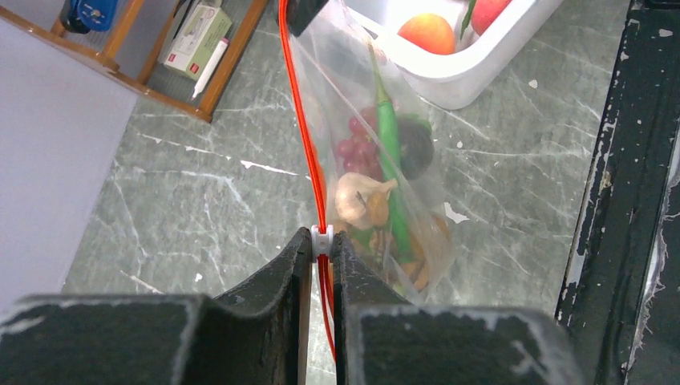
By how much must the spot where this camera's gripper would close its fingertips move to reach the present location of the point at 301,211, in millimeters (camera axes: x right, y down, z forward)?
(-43, 5, 312)

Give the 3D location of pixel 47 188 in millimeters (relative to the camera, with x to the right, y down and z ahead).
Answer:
(-460, -9, 540)

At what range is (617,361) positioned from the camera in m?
0.313

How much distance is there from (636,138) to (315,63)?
0.357 m

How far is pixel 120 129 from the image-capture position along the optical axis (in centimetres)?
61.5

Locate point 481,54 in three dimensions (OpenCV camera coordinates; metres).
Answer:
(0.114, -0.112, 0.275)

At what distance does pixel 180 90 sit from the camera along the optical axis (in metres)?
0.566

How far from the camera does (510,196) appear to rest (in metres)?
0.378

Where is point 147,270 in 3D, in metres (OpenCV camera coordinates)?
(-0.297, 0.117, 0.531)

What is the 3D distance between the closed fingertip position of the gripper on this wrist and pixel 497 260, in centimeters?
28.6

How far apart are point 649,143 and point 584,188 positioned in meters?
0.074

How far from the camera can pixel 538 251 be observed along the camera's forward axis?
0.357 metres

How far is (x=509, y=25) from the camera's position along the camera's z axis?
27.1 centimetres

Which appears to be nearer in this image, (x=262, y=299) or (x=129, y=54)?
(x=262, y=299)

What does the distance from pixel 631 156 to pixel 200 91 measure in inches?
22.14

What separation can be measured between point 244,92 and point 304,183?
19.0 cm

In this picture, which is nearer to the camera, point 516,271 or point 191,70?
point 516,271

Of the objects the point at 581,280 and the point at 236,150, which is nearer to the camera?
the point at 581,280

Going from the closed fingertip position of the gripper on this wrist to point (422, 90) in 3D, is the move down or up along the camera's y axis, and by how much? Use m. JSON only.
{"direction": "up", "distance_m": 0.136}

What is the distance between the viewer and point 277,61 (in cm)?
53.1

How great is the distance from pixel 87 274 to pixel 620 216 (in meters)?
0.748

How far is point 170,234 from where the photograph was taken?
53.0cm

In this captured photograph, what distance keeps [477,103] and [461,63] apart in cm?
14.8

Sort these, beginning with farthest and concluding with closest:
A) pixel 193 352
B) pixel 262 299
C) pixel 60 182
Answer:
1. pixel 60 182
2. pixel 262 299
3. pixel 193 352

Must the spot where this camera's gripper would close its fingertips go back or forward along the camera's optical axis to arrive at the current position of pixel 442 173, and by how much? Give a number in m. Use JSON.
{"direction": "forward", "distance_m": 0.260}

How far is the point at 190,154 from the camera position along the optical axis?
0.551 metres

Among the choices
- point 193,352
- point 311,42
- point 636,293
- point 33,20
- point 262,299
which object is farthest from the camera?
point 33,20
